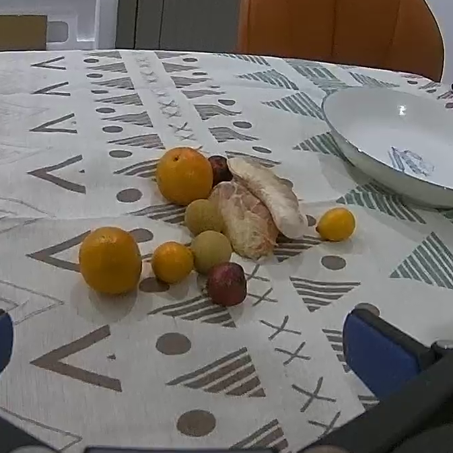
In this image, would the small dark red fruit located at x=225, y=287 be right or left of the white plate located at x=412, y=144?
left
Horizontal direction for moving the white plate located at x=412, y=144 to the small yellow fruit located at x=172, y=260? (left/right)
left
Taking the white plate located at x=412, y=144 as the starting point, is the small dark red fruit located at x=225, y=287 up or down in the frame?
down
To get the small yellow fruit located at x=172, y=260 over to the white plate located at x=412, y=144, would it have to move closer to the camera or farther from the camera?
farther
If a person carried the white plate located at x=412, y=144 to the small dark red fruit located at x=225, y=287, would they be moving it farther from the camera or closer to the camera?
closer
